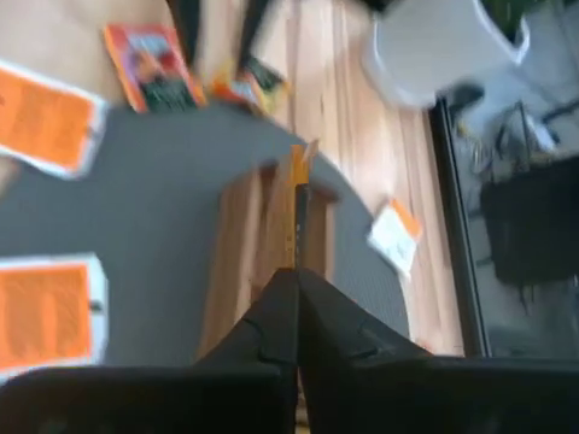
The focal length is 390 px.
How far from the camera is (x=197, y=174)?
0.30 m

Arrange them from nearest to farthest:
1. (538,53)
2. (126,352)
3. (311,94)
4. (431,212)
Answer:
(126,352) → (311,94) → (431,212) → (538,53)

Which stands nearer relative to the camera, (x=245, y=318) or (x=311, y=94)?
(x=245, y=318)

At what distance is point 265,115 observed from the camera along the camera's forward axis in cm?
36.8

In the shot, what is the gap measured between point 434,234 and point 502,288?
6.378 feet

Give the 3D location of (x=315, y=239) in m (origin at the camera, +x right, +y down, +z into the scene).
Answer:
(0.020, 0.018, 0.312)

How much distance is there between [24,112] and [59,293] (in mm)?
117

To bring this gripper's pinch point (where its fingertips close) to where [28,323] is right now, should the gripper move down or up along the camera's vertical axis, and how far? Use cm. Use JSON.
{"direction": "down", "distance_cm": 4.0}

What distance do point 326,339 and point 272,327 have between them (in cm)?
1.0

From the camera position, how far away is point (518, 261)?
7.080ft

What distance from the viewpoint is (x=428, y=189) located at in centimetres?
50.8

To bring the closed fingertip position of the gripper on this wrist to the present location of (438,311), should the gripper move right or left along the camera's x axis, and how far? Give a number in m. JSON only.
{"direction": "right", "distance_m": 0.162}

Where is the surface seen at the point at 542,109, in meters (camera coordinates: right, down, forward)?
(2.151, -0.924, 3.509)

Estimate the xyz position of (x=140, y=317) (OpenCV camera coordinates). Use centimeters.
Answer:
(-9.7, 6.5, 24.5)

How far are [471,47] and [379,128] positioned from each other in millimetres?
122

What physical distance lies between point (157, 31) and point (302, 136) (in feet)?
0.53

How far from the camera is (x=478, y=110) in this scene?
9.324ft

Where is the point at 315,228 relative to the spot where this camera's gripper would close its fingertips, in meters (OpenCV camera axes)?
(0.019, -0.010, 0.206)

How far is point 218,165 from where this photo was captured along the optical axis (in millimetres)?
320

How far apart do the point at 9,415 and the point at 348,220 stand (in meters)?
0.37

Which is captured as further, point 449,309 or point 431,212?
point 431,212

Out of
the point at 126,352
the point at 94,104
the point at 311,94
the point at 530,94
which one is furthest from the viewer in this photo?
the point at 530,94

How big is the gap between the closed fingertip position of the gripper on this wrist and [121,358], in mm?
174

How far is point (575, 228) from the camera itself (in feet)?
6.66

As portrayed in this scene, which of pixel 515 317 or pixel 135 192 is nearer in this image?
pixel 135 192

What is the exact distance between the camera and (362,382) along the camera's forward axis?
0.06 meters

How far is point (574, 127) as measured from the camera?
3.19 metres
